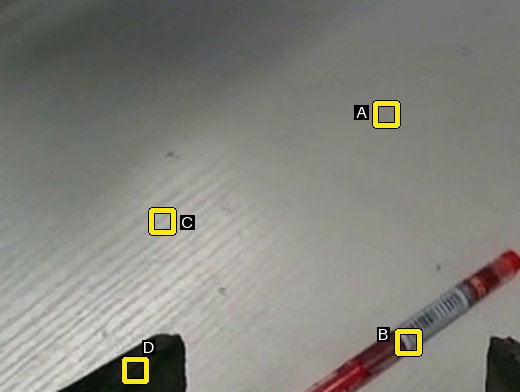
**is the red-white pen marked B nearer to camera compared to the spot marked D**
No.

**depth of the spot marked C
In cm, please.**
26.3

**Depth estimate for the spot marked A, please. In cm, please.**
28.4

